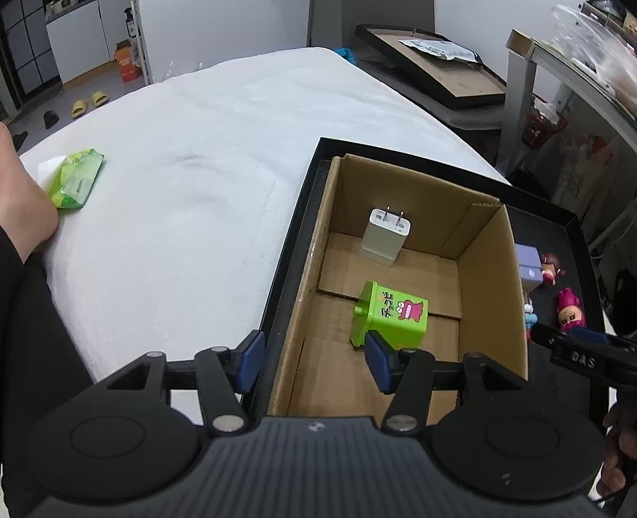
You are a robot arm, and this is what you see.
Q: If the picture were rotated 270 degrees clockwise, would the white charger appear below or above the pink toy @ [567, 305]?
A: below
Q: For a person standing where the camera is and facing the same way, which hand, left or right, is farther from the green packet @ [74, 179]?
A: right
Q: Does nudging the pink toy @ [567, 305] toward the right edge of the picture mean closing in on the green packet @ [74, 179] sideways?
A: no
